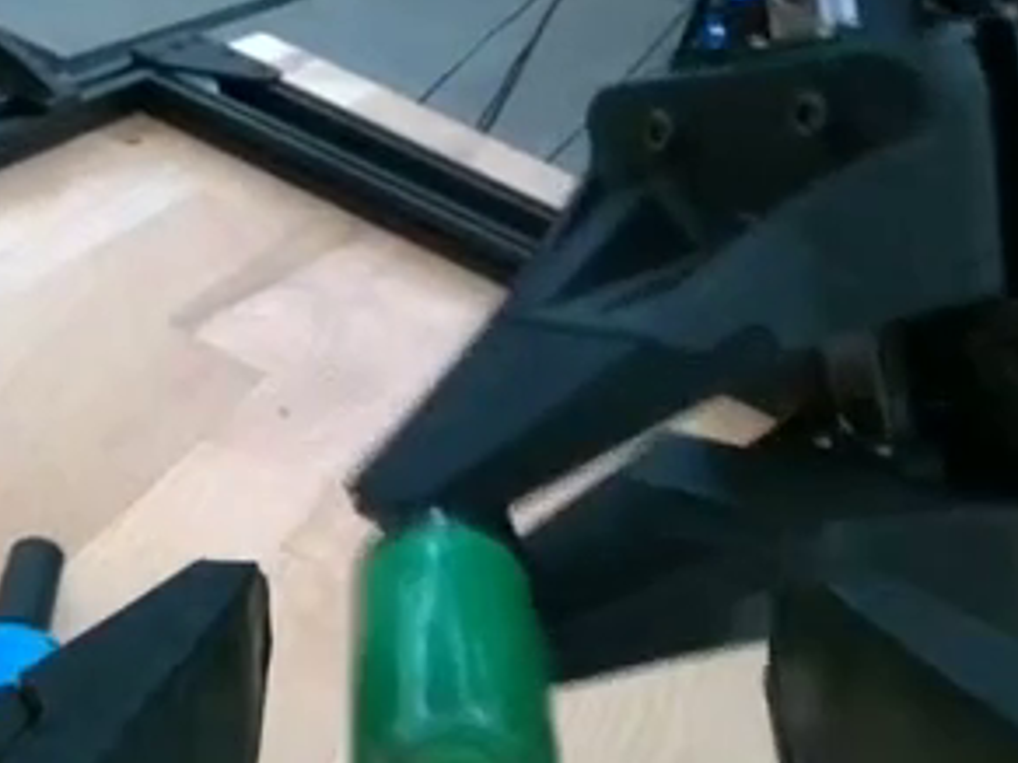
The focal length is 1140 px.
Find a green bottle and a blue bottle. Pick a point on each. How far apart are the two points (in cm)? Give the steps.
Green bottle: at (453, 740), depth ≈ 9.0 cm
Blue bottle: at (26, 600), depth ≈ 28.8 cm
Gap across the image ≈ 10.5 cm
Depth gap = 28.8 − 9.0 = 19.8 cm
Total distance = √(gap across the image² + depth gap²) = √(10.5² + 19.8²) = 22.4 cm
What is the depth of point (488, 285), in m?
0.541
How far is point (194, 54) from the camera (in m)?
0.599
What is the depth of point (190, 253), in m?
0.479
